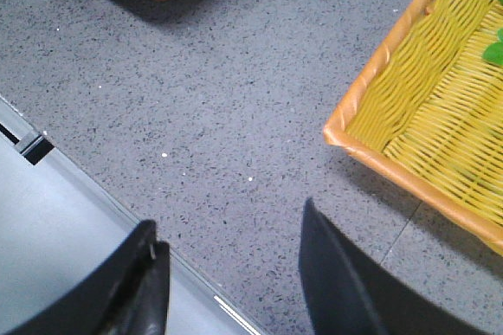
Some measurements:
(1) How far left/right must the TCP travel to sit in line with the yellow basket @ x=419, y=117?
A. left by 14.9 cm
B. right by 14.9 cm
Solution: B
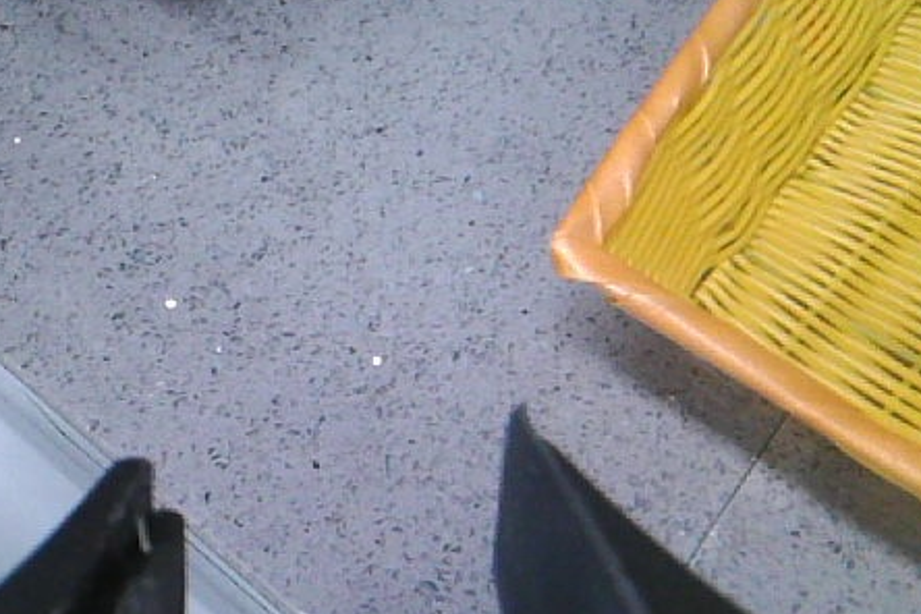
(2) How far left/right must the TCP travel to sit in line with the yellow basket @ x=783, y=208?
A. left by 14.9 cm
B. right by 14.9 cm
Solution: B
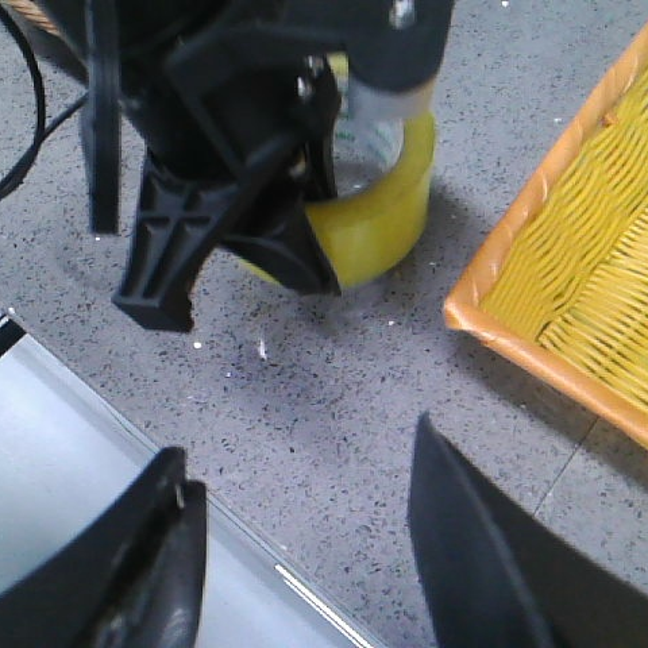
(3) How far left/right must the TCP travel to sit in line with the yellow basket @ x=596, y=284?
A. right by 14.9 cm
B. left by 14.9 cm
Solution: A
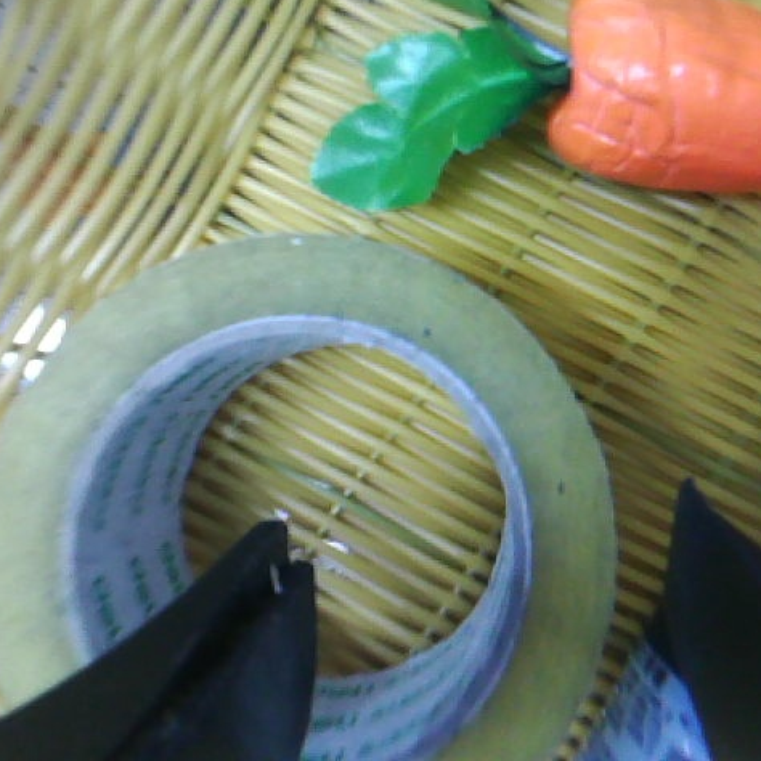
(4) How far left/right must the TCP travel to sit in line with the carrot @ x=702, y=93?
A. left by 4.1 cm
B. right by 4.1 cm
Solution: B
